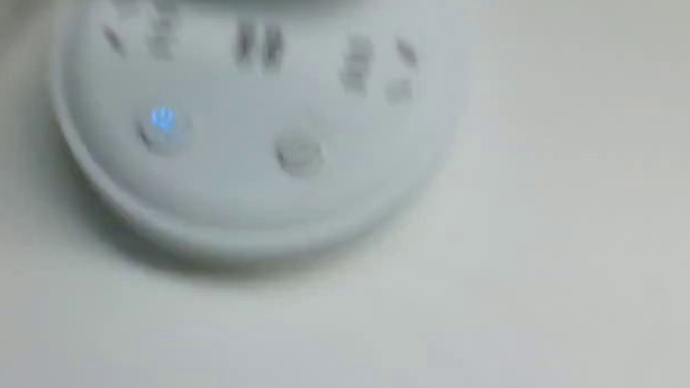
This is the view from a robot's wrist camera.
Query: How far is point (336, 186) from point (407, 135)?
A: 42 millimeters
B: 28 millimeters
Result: B: 28 millimeters
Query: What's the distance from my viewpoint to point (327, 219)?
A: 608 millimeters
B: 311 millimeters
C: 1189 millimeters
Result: B: 311 millimeters
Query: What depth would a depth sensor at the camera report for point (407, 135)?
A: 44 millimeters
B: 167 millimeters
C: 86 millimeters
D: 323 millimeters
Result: D: 323 millimeters
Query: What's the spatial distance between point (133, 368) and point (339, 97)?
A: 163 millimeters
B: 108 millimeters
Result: B: 108 millimeters
